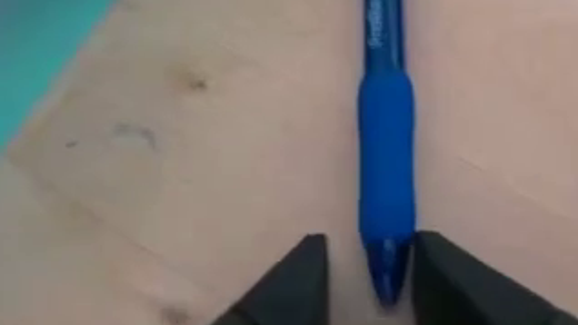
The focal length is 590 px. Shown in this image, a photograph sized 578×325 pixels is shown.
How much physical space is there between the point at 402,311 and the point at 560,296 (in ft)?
0.093

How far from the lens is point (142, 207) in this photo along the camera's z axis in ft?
0.397

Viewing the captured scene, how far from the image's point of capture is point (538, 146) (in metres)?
0.116

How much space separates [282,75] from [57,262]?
6.0 centimetres

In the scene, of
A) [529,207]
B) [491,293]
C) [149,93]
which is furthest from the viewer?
[149,93]

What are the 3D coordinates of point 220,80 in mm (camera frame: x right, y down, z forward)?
(-15, -18, 131)

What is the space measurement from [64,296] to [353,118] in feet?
0.221

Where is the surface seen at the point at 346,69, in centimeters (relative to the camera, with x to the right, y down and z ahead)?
(1.3, -2.0, 12.8)

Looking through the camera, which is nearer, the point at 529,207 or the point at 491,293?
the point at 491,293

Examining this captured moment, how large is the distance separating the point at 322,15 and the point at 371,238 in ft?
0.182

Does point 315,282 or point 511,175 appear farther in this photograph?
point 511,175

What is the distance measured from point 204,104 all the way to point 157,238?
1.22 inches

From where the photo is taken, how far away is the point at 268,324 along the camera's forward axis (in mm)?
69

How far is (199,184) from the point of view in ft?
0.399

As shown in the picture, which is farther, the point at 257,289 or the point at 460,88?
the point at 460,88

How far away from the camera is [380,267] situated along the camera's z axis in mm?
107

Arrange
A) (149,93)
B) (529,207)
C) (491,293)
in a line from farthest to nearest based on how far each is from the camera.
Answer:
(149,93) → (529,207) → (491,293)

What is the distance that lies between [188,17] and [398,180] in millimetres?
65

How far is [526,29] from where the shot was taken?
12.7 centimetres

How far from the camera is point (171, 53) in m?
0.136

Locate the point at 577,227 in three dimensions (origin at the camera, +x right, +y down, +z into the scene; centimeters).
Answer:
(5.4, 1.2, 10.8)

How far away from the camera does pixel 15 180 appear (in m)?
0.127

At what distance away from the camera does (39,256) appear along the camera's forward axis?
119mm
